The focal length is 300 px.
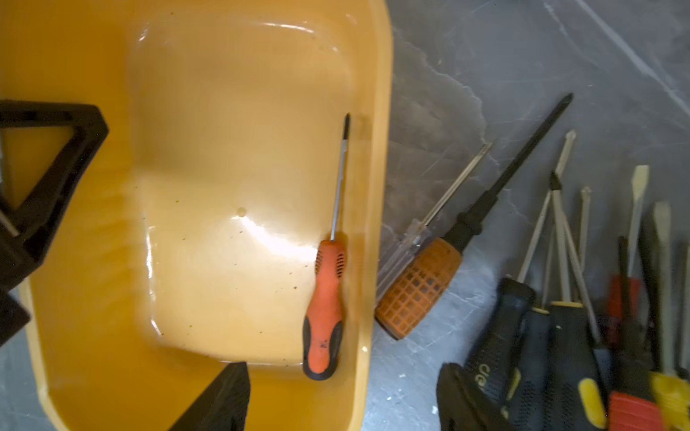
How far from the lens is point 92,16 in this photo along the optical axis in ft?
0.485

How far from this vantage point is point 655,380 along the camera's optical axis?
152 mm

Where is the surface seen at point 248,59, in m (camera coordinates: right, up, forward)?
(-0.060, 0.090, 0.180)

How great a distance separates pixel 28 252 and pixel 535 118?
0.284 m

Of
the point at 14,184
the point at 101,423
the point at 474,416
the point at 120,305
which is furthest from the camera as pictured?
the point at 120,305

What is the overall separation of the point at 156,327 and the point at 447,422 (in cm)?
19.8

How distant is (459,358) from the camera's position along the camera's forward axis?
19.9cm

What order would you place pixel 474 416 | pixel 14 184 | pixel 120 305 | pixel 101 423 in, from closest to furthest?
pixel 474 416
pixel 14 184
pixel 101 423
pixel 120 305

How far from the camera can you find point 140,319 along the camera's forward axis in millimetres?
197

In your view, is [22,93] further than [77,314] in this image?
No

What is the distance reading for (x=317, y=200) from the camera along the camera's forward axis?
0.195m

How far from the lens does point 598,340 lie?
16.8 centimetres

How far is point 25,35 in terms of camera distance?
0.126 meters

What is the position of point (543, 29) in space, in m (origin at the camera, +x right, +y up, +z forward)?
(0.135, 0.118, 0.207)

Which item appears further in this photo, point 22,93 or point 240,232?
point 240,232

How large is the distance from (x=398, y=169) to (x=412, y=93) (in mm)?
53

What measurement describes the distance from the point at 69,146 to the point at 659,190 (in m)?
0.333

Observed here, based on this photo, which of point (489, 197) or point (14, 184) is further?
point (489, 197)

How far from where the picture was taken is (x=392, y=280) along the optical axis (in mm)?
207

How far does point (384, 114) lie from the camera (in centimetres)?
11.4

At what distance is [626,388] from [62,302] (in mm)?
280

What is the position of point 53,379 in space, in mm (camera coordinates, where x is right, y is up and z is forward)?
(-145, -76, 144)

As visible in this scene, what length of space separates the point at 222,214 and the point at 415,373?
6.35 inches
